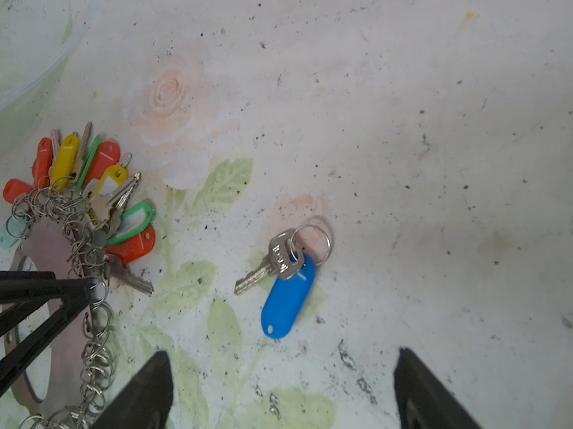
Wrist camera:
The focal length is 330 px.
Operator: From the camera's view, which way should the blue tag at (290,291) be slid if it is meant to get closer to the silver key at (117,268) sideways: right or left?
A) right
B) left
Robot: B)
Operator: Interpolating halfway from the blue tag at (290,291) toward the silver key at (117,268), is the new point to the left or right of where you started?
A) right
B) left
Robot: B)
